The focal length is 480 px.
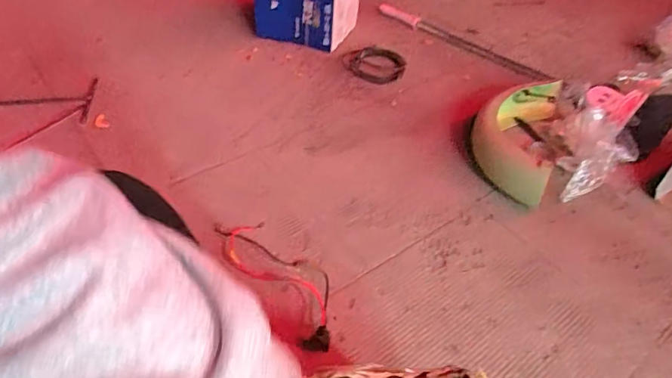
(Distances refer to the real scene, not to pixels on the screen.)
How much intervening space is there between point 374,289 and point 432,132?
0.471 meters

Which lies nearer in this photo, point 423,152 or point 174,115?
point 423,152

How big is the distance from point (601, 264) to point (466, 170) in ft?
1.054

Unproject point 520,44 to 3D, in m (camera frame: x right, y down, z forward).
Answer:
(0.622, -0.485, 1.616)

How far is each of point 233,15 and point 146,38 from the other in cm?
25.8

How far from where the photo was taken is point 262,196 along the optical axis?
1.015 metres

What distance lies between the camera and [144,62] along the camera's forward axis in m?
1.320

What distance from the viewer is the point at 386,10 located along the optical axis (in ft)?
4.917

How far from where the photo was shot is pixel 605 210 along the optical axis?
101.7 cm

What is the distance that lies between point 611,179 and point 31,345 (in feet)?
3.819

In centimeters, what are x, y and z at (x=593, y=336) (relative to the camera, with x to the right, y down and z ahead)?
(42.9, 24.5, 79.7)

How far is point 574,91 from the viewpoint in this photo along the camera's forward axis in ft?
4.007

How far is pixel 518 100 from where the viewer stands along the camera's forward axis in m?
1.224

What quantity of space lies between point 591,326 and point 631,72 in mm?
967

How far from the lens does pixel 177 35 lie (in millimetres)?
1373

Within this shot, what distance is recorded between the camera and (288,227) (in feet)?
3.081

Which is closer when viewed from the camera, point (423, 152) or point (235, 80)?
point (423, 152)

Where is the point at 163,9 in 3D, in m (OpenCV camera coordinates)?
(-0.515, -0.535, 1.430)

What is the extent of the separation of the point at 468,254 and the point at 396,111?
442mm

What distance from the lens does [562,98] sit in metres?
1.219

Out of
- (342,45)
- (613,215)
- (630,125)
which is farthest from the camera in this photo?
(342,45)

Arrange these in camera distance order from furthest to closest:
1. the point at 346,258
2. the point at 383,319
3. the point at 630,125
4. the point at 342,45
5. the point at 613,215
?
the point at 342,45
the point at 630,125
the point at 613,215
the point at 346,258
the point at 383,319

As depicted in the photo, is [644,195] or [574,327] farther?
[644,195]
